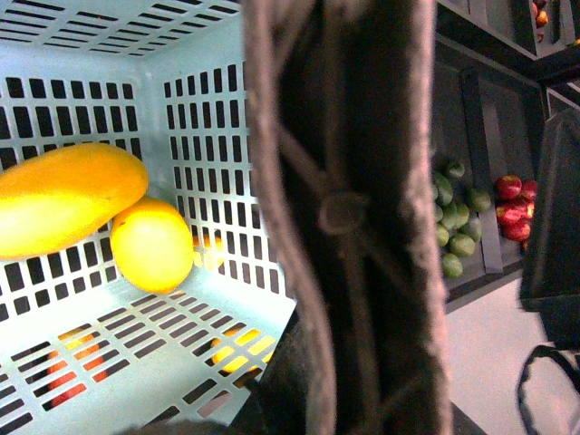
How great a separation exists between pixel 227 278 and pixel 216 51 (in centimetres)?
19.4

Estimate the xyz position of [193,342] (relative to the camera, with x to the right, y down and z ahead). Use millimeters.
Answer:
(-75, 93, 281)

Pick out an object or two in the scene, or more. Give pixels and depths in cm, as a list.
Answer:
- mango (64, 198): 23.7 cm
- lemon (153, 245): 29.8 cm

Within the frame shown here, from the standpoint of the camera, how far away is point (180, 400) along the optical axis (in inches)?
9.03

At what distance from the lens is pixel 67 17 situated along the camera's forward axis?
0.702 feet

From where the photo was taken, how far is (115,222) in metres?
0.29

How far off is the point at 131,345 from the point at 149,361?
25 millimetres

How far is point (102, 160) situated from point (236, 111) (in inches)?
4.05

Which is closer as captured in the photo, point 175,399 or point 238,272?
point 175,399

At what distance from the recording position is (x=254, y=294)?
1.046ft

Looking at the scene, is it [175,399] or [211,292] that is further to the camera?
[211,292]

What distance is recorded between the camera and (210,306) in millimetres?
321

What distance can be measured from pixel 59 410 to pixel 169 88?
0.25m

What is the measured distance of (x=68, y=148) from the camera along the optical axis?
0.812 ft

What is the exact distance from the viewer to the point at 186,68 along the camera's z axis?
0.960 ft

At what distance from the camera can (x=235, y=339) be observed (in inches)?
11.04

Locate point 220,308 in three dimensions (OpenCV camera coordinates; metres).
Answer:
(-0.061, 0.076, 0.318)
